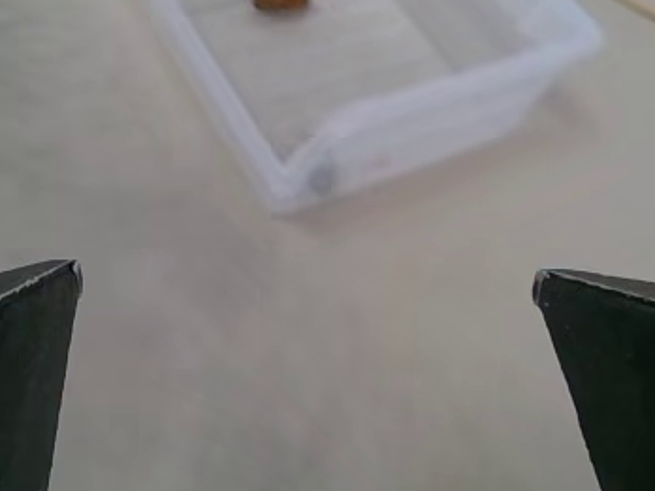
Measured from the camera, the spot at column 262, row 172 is twenty-two centimetres away.
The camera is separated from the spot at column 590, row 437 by nine centimetres.
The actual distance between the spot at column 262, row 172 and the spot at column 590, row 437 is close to fifteen centimetres.
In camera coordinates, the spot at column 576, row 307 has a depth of ten centimetres.
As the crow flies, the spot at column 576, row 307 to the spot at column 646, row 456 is two centimetres.
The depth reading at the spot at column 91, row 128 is twenty-three centimetres.
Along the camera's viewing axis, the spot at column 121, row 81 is twenty-four centimetres out.
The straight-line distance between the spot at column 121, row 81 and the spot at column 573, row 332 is nineteen centimetres.
